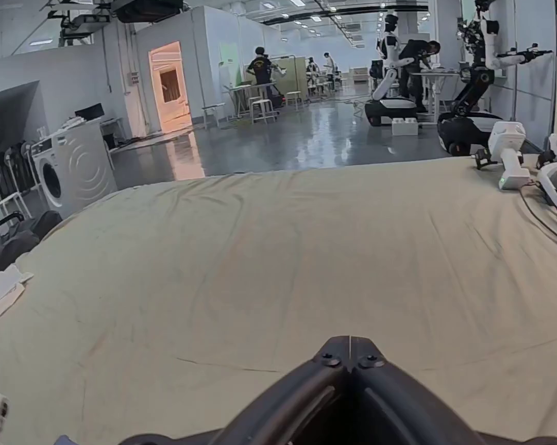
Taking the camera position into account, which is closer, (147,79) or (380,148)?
(380,148)

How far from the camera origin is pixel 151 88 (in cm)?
669.1

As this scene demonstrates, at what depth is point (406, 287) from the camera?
0.41 m

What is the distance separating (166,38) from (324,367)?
812.5 cm

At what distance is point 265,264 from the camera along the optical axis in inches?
21.66

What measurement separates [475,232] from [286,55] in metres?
7.05

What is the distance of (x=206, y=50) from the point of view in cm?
604.0

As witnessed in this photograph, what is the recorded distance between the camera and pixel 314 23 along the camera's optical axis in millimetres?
5922

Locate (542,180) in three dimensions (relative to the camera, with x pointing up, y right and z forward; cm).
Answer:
(10.1, 63.0, 50.1)

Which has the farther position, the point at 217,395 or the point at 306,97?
the point at 306,97

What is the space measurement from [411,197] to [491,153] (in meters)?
0.33

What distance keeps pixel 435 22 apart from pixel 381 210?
561.8 centimetres

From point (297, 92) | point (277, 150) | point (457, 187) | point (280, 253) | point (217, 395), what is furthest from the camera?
point (297, 92)

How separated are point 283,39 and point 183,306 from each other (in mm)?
7327

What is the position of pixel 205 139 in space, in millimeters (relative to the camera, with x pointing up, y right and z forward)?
(1459, -1353, 5116)

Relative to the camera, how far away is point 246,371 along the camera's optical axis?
34.8 centimetres

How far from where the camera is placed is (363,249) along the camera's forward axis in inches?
20.65

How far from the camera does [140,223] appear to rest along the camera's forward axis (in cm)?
85.7

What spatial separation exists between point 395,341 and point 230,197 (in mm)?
676

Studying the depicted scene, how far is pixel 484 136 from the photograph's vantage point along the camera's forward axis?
1932 mm

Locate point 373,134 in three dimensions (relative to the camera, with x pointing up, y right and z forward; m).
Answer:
(1.100, 1.146, 3.385)

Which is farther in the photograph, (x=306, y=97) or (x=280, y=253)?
(x=306, y=97)

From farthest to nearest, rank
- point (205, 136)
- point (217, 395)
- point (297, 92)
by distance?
point (297, 92) > point (205, 136) > point (217, 395)
